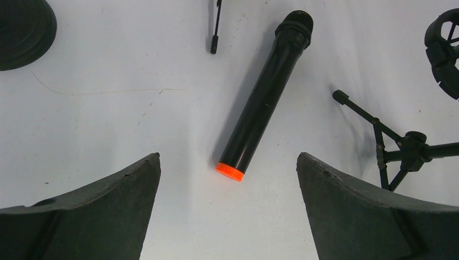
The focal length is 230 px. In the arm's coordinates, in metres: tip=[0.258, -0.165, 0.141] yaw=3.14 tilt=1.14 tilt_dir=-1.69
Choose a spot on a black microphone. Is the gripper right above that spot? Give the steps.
Black microphone: at (294, 31)
Where the gripper would land: (202, 174)
Offset right in the picture: about 0.108 m
Offset up in the picture: about 0.180 m
Picture right, in the arm's axes = (cos(yaw), sin(yaw)) = (cos(3.14), sin(3.14)) = (-1.000, 0.002)
Picture up, in the arm's axes = (-sin(yaw), cos(yaw)) = (-0.002, -1.000)
Move = offset right * picture right + offset up * picture up = 0.108 * (-1.000, 0.002) + 0.180 * (-0.002, -1.000) = (-0.108, -0.180) m
New position = tip + move = (0.258, -0.165) + (-0.108, -0.180) = (0.150, -0.345) m
Length of the move = sqrt((-0.108)^2 + (-0.180)^2) = 0.210 m
Lined up (within 0.02 m)? 0.210 >= 0.02, so no
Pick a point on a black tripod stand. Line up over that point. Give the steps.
Black tripod stand: at (416, 153)
Where the gripper would land: (202, 174)
Offset right in the picture: about 0.243 m
Offset up in the picture: about 0.022 m
Picture right, in the arm's axes = (cos(yaw), sin(yaw)) = (cos(3.14), sin(3.14)) = (-1.000, 0.002)
Picture up, in the arm's axes = (-sin(yaw), cos(yaw)) = (-0.002, -1.000)
Move = offset right * picture right + offset up * picture up = 0.243 * (-1.000, 0.002) + 0.022 * (-0.002, -1.000) = (-0.243, -0.022) m
New position = tip + move = (0.258, -0.165) + (-0.243, -0.022) = (0.015, -0.187) m
Length of the move = sqrt((-0.243)^2 + (-0.022)^2) = 0.244 m
Lined up before the move (within 0.02 m)? 0.244 >= 0.02, so no
